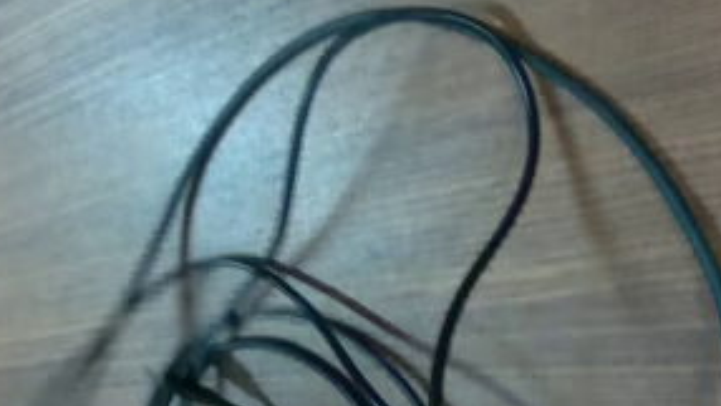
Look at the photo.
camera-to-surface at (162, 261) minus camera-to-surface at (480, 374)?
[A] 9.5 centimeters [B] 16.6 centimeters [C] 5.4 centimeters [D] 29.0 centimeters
[C] 5.4 centimeters

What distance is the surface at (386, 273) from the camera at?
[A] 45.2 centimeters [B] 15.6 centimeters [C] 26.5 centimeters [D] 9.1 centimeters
[C] 26.5 centimeters

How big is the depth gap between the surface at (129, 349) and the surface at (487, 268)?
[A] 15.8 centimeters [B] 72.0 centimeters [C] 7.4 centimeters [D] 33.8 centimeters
[C] 7.4 centimeters

